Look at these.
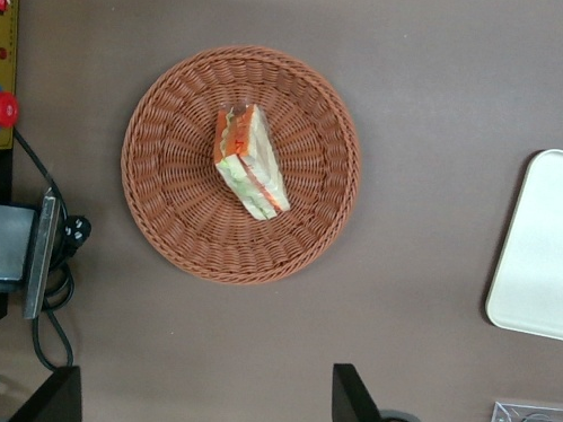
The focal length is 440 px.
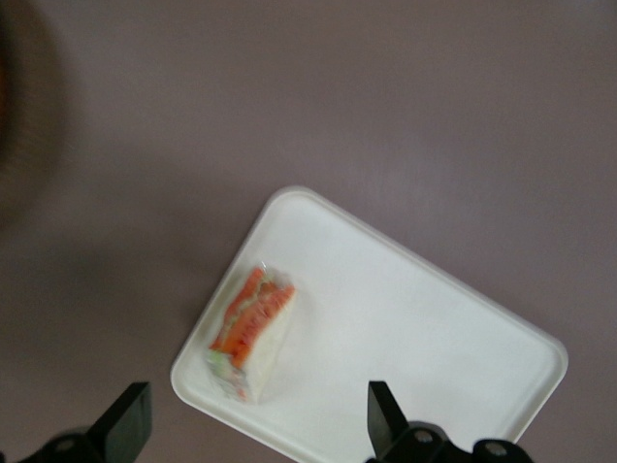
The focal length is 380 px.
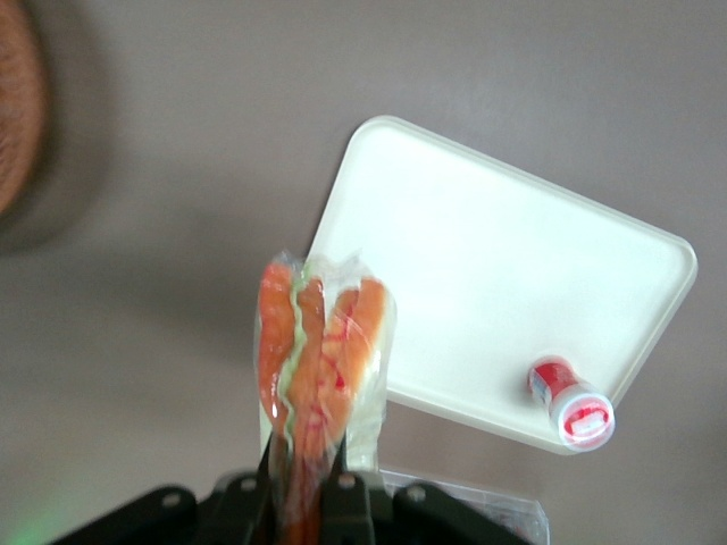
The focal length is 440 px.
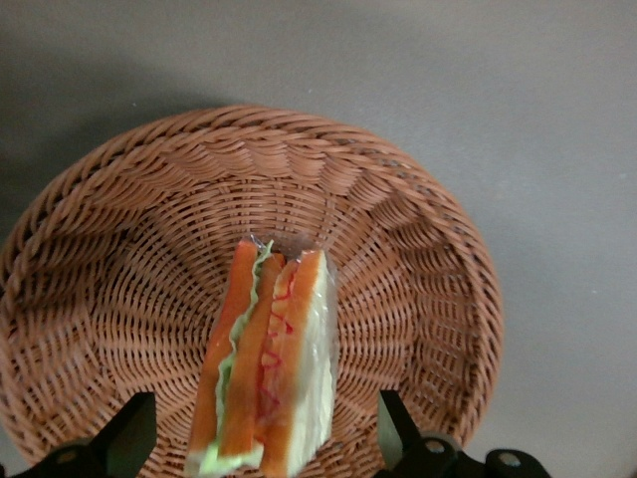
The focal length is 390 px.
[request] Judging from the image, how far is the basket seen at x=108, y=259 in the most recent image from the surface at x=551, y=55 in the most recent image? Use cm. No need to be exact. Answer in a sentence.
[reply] Measured point to point, the basket seen at x=108, y=259 in the most recent image and the surface at x=551, y=55 in the most recent image are 29 cm apart.
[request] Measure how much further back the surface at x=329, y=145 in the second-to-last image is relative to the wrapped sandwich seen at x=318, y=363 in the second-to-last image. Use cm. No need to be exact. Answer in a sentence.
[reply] Seen from the camera, the surface at x=329, y=145 in the second-to-last image lies further off than the wrapped sandwich seen at x=318, y=363 in the second-to-last image by about 26 cm.
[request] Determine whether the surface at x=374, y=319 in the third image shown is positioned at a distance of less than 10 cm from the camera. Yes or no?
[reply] No.
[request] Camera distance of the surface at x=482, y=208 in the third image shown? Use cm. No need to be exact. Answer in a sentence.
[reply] The camera sees the surface at x=482, y=208 in the third image shown at a depth of 44 cm.
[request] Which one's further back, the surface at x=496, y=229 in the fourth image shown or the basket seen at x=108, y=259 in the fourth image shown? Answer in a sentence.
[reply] Comparing the surface at x=496, y=229 in the fourth image shown with the basket seen at x=108, y=259 in the fourth image shown, the object at greater depth is the surface at x=496, y=229 in the fourth image shown.
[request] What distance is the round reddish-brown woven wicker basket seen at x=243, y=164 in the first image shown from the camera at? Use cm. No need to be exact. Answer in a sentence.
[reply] The round reddish-brown woven wicker basket seen at x=243, y=164 in the first image shown appears at a camera distance of 47 cm.
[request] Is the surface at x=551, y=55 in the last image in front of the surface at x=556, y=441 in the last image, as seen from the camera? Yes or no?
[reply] Yes.
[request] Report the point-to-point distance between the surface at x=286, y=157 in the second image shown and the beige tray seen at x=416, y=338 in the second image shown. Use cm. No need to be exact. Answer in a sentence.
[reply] The Euclidean distance from the surface at x=286, y=157 in the second image shown to the beige tray seen at x=416, y=338 in the second image shown measures 24 cm.
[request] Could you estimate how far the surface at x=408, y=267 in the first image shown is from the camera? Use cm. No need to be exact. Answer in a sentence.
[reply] The surface at x=408, y=267 in the first image shown appears at a camera distance of 63 cm.
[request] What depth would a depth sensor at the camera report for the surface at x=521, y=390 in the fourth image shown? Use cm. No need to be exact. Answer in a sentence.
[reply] The photo places the surface at x=521, y=390 in the fourth image shown at a depth of 31 cm.
